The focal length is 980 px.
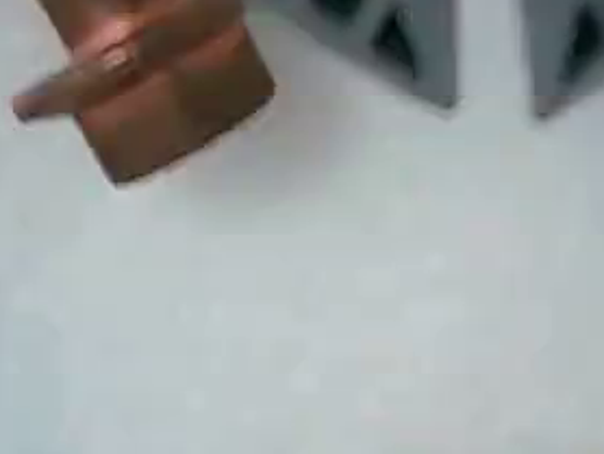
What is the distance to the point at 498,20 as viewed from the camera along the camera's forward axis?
22.2 centimetres

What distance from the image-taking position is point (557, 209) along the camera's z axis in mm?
202

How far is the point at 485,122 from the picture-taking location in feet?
0.689

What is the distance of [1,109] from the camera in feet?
0.671

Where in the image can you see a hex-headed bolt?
(146, 77)

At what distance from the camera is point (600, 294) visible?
0.637ft

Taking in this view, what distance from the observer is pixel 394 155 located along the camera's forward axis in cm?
20.5
